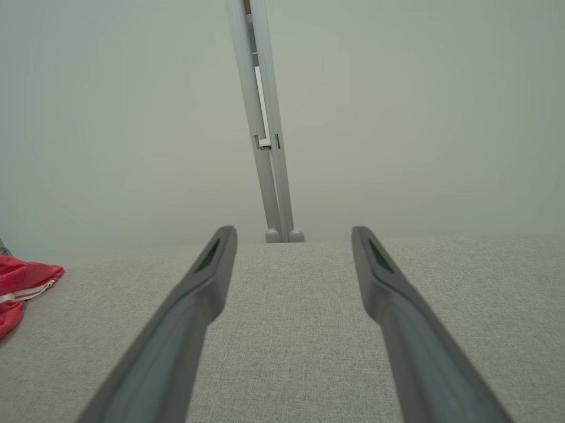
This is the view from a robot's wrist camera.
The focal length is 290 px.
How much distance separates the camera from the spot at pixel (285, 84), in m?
0.658
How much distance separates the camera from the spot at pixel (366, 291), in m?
0.088
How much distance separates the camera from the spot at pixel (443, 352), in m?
0.062
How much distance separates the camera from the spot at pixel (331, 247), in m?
0.471
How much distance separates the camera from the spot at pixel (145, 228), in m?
0.895
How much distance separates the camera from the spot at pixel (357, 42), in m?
0.602
